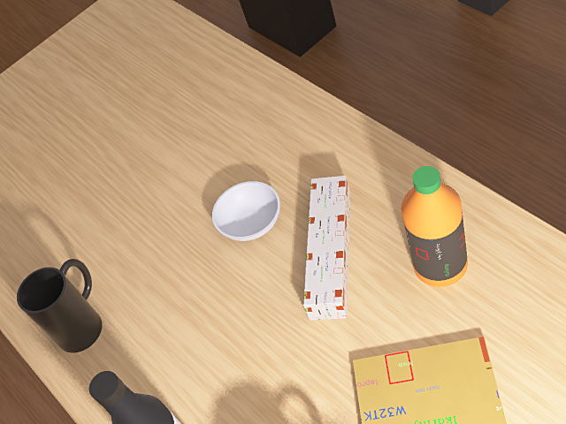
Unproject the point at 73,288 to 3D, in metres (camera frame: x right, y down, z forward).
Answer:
(-0.267, 0.098, 1.051)

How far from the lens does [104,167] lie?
1.289 m

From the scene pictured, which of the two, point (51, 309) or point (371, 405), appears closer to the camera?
point (371, 405)

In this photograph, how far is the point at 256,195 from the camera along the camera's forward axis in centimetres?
116.5

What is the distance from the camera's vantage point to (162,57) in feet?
4.626

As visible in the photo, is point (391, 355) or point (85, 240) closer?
point (391, 355)

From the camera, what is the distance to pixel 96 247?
1197mm

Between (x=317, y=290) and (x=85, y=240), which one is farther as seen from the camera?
(x=85, y=240)

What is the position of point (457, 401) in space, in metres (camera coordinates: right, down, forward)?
(0.195, 0.212, 0.920)

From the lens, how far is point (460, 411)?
913 millimetres

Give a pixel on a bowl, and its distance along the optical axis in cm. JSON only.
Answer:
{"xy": [246, 211], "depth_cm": 116.4}

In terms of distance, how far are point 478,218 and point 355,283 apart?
0.599 feet

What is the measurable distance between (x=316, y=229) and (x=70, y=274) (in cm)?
37.1

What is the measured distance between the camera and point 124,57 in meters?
1.434

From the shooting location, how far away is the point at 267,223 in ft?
3.752

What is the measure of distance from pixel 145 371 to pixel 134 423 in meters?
0.233

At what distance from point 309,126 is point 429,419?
1.630 ft

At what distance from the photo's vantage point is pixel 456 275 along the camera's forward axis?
3.322 ft

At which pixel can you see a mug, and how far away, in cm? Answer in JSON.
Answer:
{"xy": [67, 312], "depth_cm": 103.6}
